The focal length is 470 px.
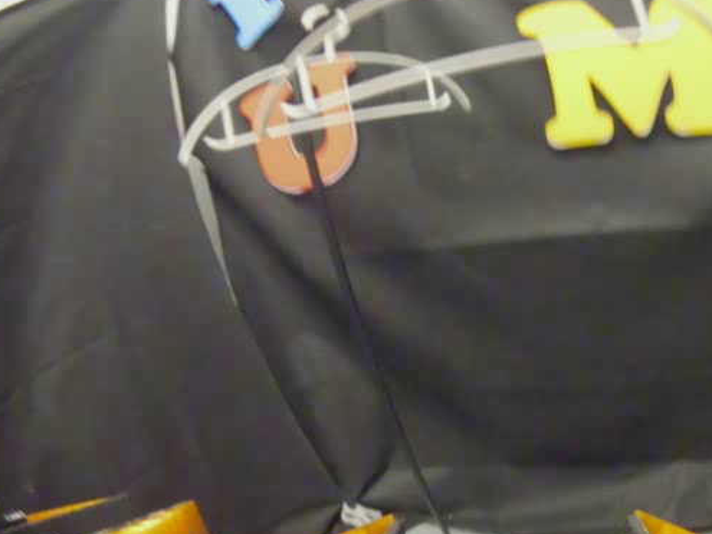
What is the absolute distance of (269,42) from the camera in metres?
0.535

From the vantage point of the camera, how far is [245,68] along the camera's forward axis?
1.859 feet

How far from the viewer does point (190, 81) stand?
1.970 ft

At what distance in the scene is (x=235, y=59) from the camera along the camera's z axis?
566mm

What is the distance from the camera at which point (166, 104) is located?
62.8 cm

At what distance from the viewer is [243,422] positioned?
0.810 metres

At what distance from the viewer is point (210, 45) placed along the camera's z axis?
1.862 ft
